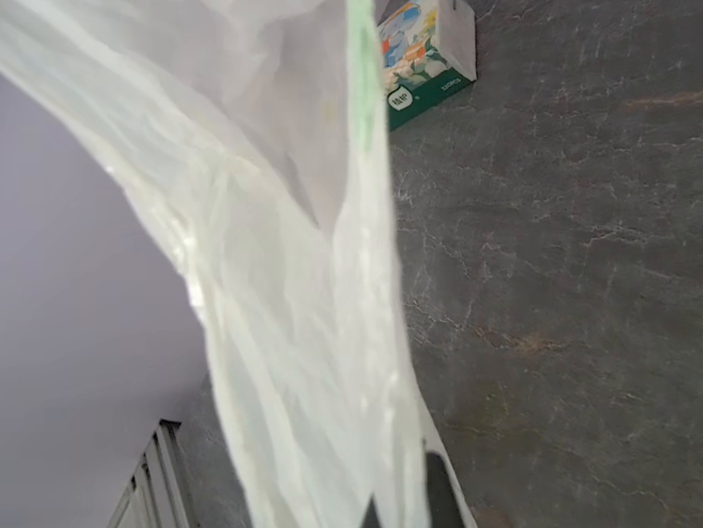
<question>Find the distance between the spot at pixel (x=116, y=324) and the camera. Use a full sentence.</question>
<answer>The camera sees the spot at pixel (x=116, y=324) at a depth of 0.708 metres.</answer>
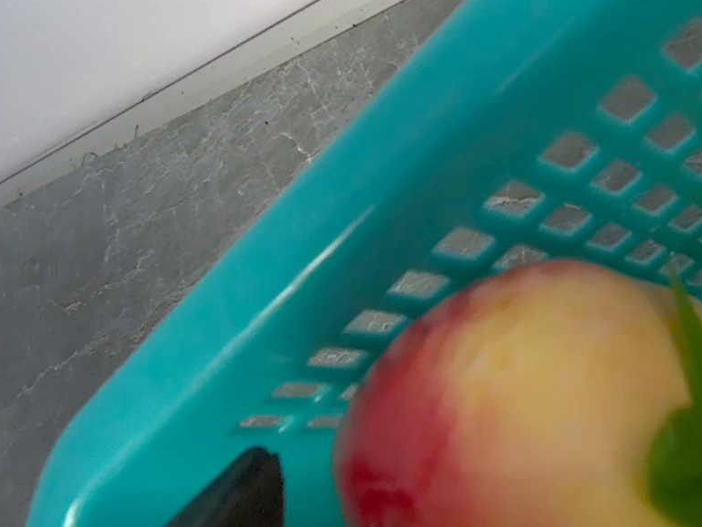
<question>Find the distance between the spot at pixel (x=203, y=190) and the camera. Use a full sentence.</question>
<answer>The camera sees the spot at pixel (x=203, y=190) at a depth of 0.311 metres.</answer>
